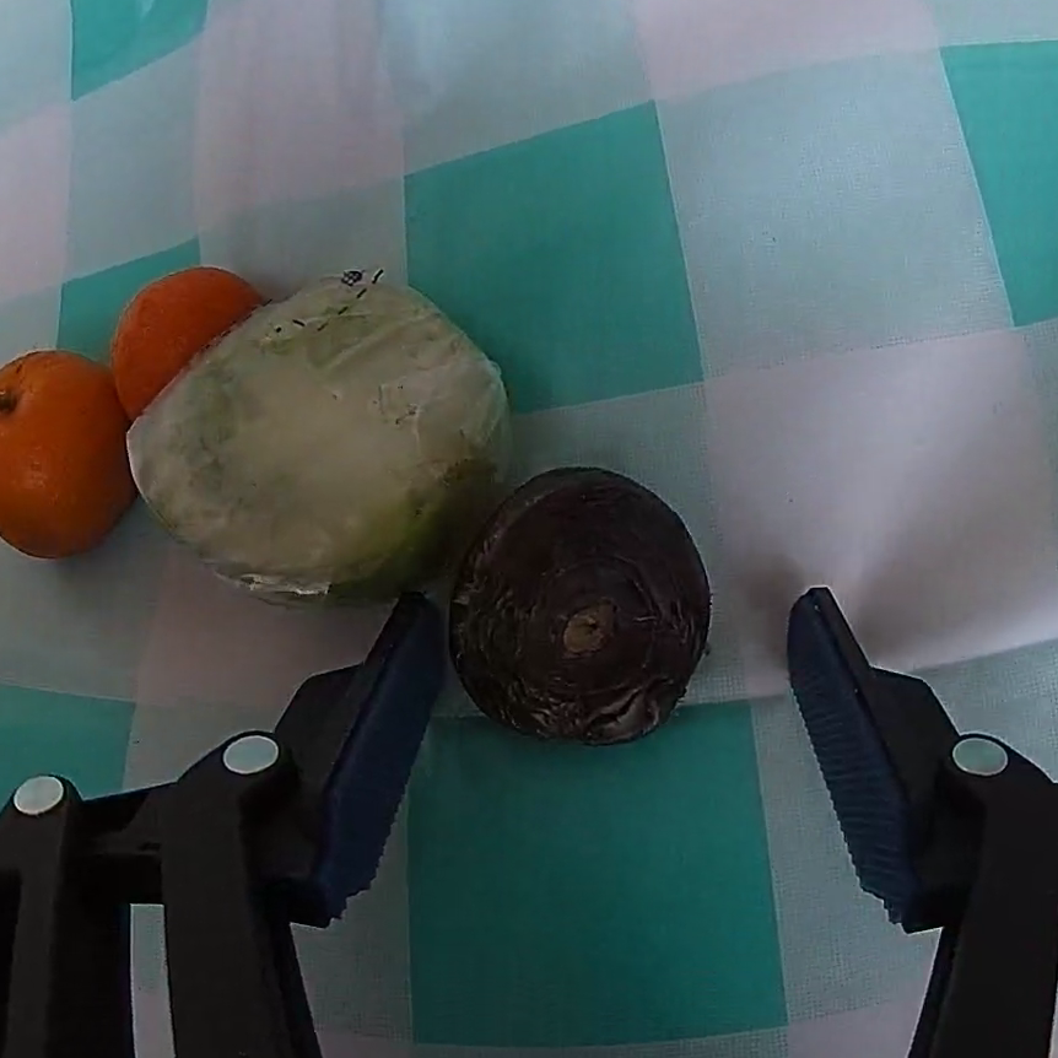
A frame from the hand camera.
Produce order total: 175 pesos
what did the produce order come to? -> 175 pesos
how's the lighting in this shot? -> dim, a bit shadowy
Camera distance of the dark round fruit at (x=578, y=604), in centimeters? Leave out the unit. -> 10.4
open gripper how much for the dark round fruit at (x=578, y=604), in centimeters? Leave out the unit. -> 3.9
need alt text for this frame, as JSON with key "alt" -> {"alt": "Gripper jaws around a dark round item on a checked cloth, beside a plastic-wrapped pale green item and two orange fruits"}
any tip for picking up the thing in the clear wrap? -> open wide, grip gently, don't tear the wrap
